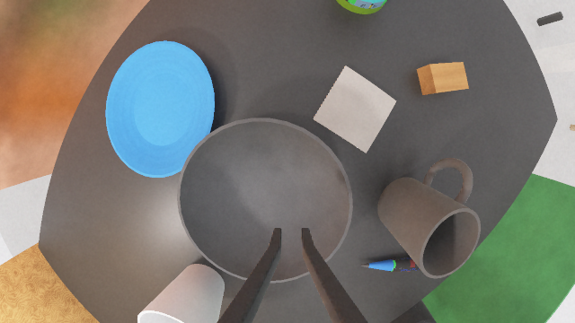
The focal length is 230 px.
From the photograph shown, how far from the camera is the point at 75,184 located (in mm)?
253

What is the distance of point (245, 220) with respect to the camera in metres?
0.24

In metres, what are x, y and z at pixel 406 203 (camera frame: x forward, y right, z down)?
(0.188, 0.110, 0.039)

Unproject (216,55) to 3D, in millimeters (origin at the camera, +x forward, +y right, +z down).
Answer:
(219, -76, -115)

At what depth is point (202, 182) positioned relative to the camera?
0.21 metres

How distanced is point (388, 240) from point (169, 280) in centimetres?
31.1

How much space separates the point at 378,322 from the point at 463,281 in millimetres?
302

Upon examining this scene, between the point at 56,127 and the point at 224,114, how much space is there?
0.61 meters

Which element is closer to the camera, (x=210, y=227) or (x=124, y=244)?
(x=210, y=227)

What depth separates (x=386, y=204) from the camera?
0.723 feet

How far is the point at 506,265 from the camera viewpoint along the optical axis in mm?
304

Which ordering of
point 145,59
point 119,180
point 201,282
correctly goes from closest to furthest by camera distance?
point 145,59, point 201,282, point 119,180

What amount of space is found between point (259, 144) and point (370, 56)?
15.2cm

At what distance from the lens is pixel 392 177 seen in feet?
0.78

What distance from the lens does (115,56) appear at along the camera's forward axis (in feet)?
0.72

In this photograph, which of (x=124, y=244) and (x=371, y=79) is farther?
(x=124, y=244)

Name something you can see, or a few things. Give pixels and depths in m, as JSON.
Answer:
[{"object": "tile", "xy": [355, 109], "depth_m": 0.221}, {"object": "bowl", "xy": [263, 196], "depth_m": 0.240}, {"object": "marker", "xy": [394, 265], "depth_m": 0.240}, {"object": "cup", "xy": [188, 298], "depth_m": 0.191}, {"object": "block", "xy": [442, 77], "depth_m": 0.188}, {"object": "plate", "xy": [159, 108], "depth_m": 0.227}]

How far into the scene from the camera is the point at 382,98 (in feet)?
0.71
